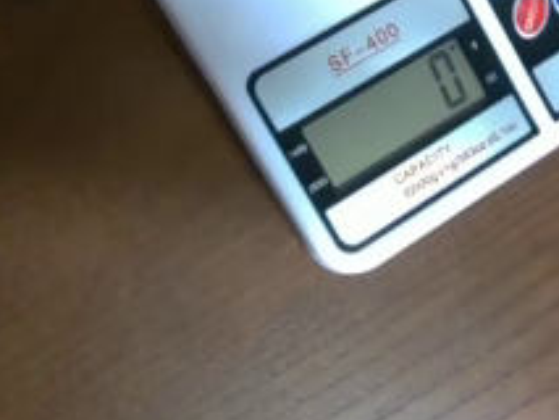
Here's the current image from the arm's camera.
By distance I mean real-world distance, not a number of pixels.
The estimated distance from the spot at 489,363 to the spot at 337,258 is 6 centimetres.
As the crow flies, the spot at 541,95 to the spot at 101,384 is 14 centimetres.
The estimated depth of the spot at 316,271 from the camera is 24 centimetres.
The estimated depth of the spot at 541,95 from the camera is 24 centimetres.
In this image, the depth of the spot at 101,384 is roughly 23 centimetres.
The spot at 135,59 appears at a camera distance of 24 centimetres.
